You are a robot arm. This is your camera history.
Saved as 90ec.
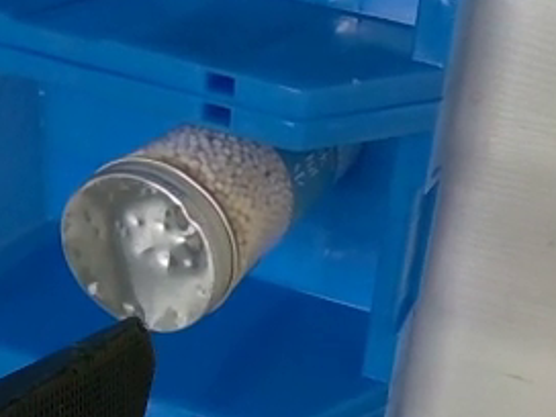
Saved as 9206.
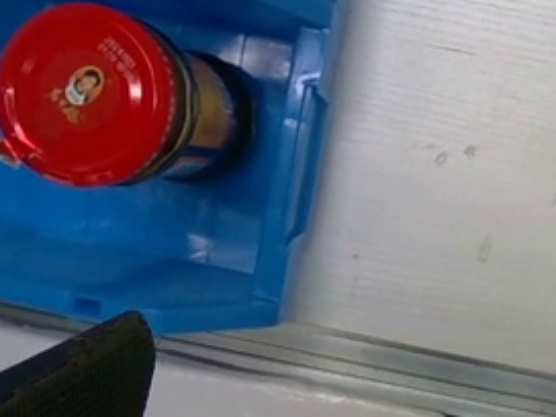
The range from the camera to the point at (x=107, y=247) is 44.5 cm.
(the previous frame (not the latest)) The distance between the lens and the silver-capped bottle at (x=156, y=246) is 26.4 cm.
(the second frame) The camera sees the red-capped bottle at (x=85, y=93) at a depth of 30.5 cm.
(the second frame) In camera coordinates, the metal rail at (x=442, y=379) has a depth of 41.6 cm.
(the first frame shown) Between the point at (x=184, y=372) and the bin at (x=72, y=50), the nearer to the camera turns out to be the bin at (x=72, y=50).
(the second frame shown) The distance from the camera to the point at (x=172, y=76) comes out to 30.5 cm.
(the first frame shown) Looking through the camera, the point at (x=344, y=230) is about 41.1 cm away.
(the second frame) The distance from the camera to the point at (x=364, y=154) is 42.2 cm.
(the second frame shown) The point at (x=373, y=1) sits 41.8 cm from the camera.
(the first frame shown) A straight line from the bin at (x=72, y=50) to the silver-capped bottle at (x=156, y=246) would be 8.5 cm long.
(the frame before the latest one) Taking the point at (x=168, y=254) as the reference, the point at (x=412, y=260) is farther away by 9.7 cm.
